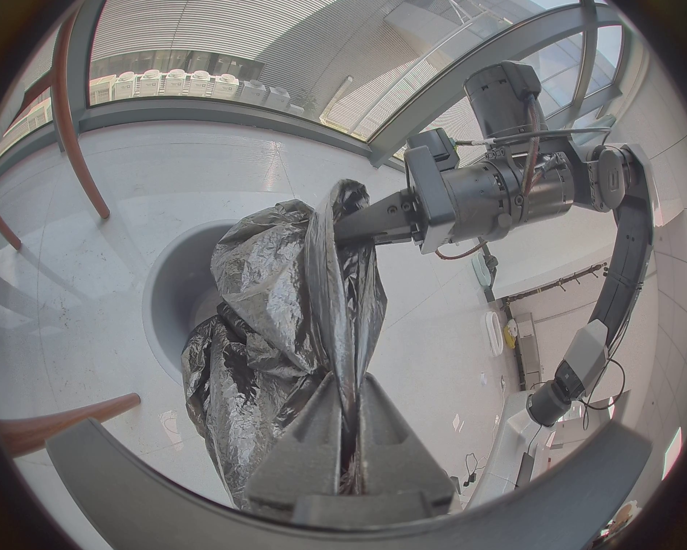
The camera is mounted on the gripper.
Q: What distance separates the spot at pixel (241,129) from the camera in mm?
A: The distance from the camera to the spot at pixel (241,129) is 572 mm.
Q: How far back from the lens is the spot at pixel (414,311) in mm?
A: Measured from the camera, the spot at pixel (414,311) is 826 mm away.
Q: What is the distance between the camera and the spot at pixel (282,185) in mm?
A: The spot at pixel (282,185) lies at roughly 612 mm from the camera.
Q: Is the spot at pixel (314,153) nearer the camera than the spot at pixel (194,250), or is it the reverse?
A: Checking the spot at pixel (314,153) against the spot at pixel (194,250), the one with less depth is the spot at pixel (194,250).
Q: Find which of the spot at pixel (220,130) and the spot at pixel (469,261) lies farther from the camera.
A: In terms of distance to the camera, between the spot at pixel (220,130) and the spot at pixel (469,261) the larger belongs to the spot at pixel (469,261).
